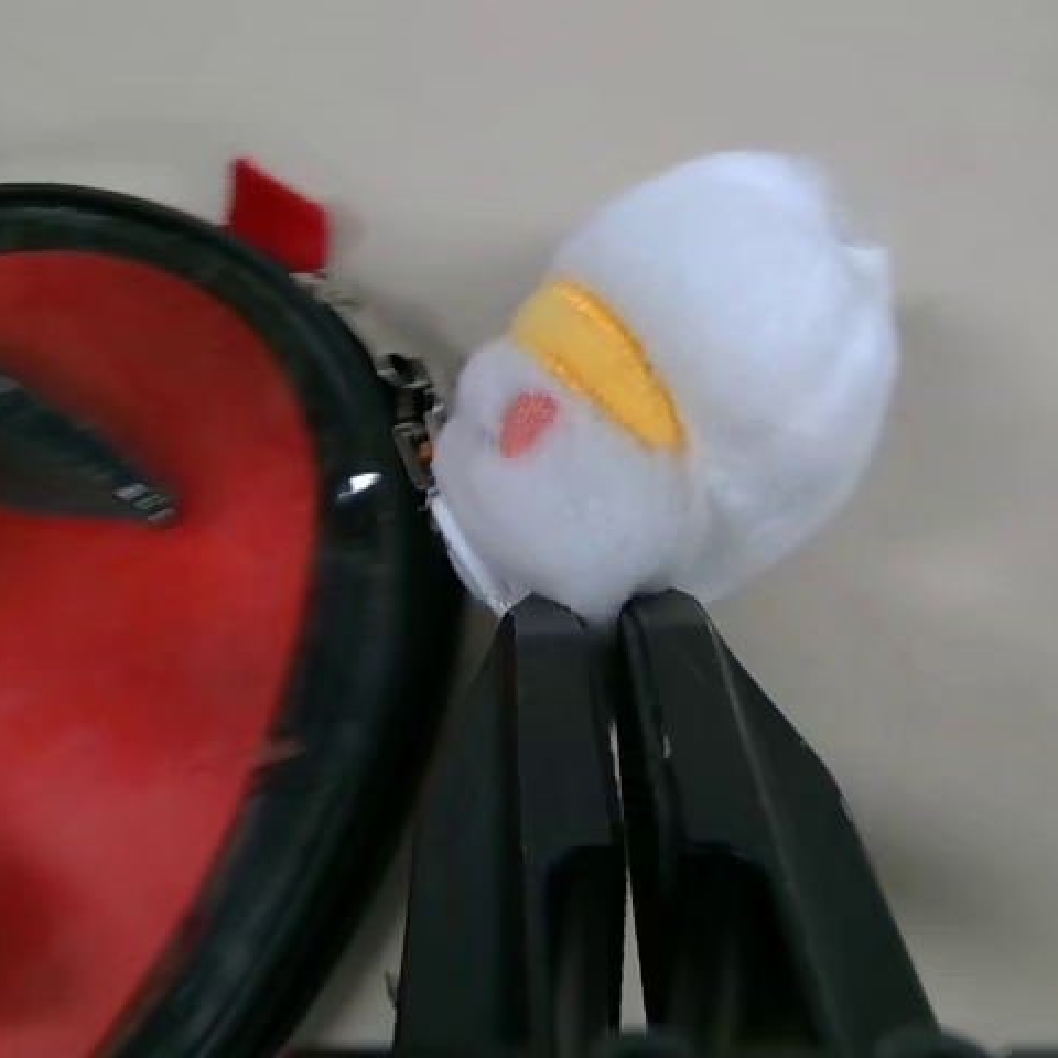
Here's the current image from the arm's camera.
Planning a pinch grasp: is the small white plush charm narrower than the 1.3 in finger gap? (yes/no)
no
